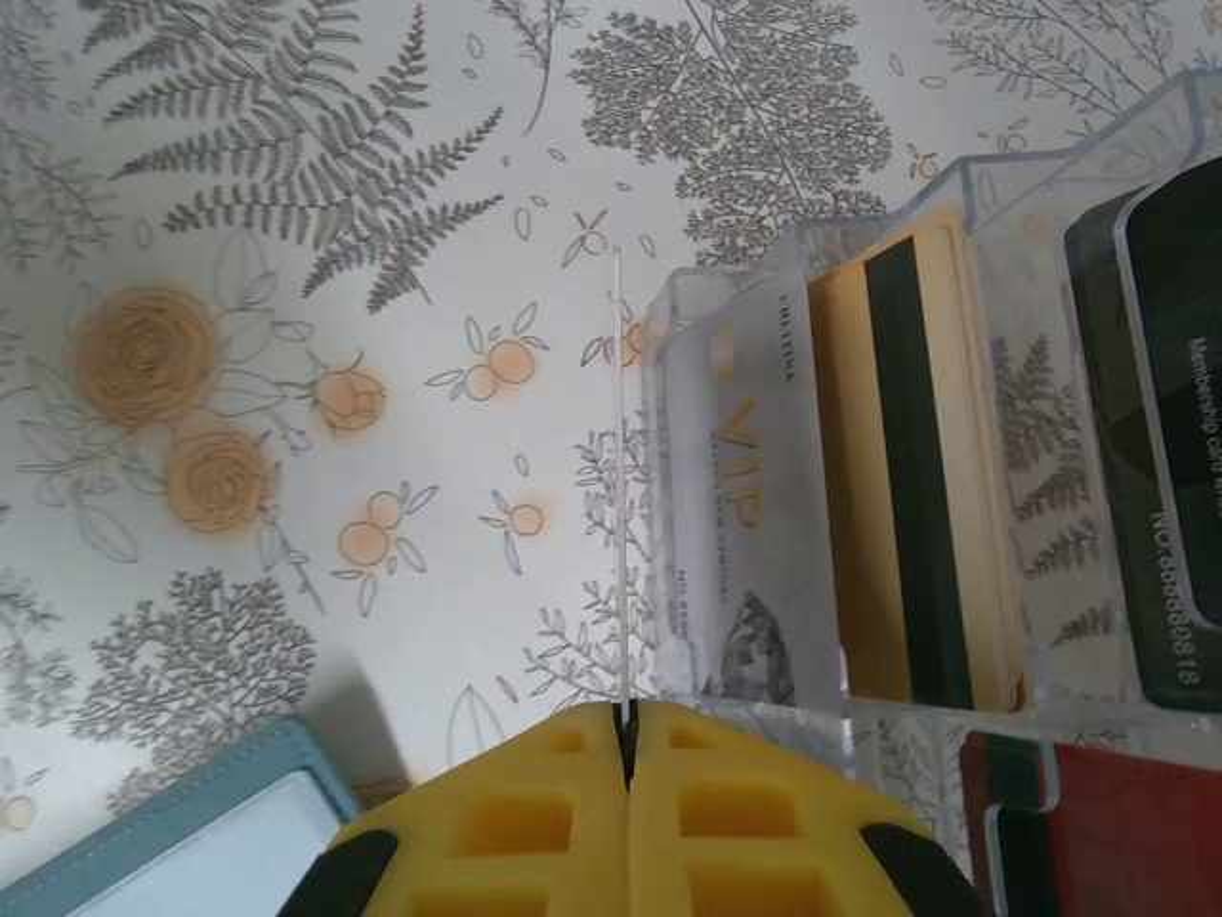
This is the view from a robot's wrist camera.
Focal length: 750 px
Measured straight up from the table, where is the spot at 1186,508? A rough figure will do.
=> 81 mm
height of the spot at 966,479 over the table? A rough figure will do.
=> 71 mm
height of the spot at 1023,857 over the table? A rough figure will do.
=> 61 mm
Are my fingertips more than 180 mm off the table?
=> no
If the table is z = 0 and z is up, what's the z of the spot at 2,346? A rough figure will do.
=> 0 mm
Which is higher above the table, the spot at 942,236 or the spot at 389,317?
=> the spot at 942,236
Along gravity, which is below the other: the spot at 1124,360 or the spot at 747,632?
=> the spot at 747,632
